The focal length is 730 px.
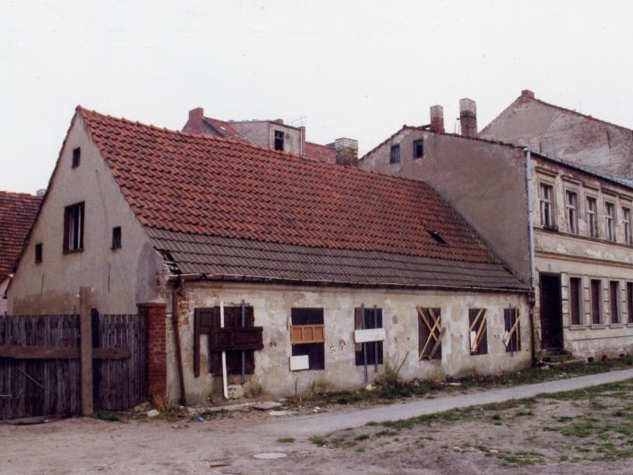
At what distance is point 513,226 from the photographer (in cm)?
2422

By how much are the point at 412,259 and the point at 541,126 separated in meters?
14.5

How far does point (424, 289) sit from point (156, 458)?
441 inches

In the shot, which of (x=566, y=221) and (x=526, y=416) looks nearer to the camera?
(x=526, y=416)

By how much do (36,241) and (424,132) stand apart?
14.5 metres

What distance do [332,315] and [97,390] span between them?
5.77 meters

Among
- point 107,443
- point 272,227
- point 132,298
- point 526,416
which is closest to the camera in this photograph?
point 107,443

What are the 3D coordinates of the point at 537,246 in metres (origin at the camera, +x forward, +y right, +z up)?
(24.05, 7.32, -0.31)

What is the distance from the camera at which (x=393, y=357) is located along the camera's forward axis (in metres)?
18.4

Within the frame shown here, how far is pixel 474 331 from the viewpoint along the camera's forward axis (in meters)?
20.9

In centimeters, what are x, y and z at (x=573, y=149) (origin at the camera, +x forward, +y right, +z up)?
(3099, 1097, 377)

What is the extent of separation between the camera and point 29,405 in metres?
13.0

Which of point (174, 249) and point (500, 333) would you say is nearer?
point (174, 249)

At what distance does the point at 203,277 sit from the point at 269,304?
6.56ft

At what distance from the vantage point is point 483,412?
13.3 m

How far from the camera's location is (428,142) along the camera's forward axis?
89.0 ft

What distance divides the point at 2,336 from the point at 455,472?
28.0 feet

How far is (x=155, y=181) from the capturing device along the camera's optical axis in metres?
16.8

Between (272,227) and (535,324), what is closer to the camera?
(272,227)

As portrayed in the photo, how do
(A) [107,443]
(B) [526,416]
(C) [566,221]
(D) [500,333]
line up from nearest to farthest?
1. (A) [107,443]
2. (B) [526,416]
3. (D) [500,333]
4. (C) [566,221]

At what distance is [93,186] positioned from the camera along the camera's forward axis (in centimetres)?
1686

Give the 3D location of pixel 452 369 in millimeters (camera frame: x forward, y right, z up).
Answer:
(20002, 3737, -3626)

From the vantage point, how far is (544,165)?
24.8 metres
